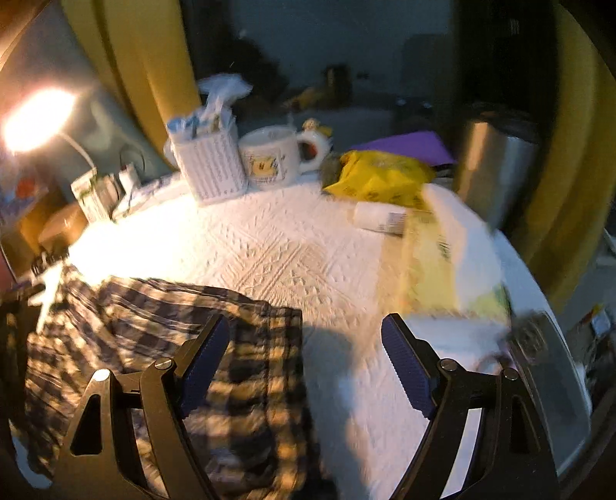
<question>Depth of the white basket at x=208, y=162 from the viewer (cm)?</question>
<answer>About 33.8 cm</answer>
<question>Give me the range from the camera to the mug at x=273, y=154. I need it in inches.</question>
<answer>About 13.7 in</answer>
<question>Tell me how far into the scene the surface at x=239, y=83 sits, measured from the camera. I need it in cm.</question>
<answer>About 35.5 cm</answer>
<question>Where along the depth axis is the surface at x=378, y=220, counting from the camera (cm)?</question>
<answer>About 27.0 cm</answer>
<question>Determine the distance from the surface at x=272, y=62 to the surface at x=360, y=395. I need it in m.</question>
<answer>About 0.552 m</answer>
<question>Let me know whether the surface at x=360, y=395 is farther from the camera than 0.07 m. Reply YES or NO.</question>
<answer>YES</answer>
